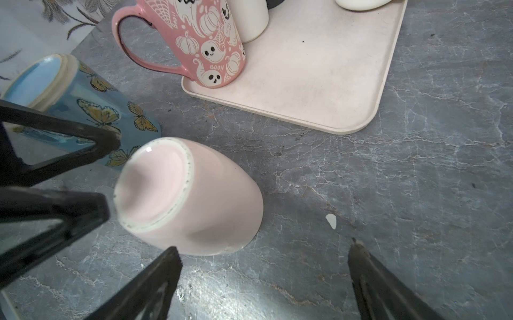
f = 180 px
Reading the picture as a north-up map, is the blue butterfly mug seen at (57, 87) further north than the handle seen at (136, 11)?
no
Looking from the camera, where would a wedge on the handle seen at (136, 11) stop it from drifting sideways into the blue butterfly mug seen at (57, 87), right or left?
left
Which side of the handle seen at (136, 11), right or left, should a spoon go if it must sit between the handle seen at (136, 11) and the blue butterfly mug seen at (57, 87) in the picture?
left
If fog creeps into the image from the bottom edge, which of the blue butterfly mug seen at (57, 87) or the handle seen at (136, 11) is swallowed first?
the blue butterfly mug
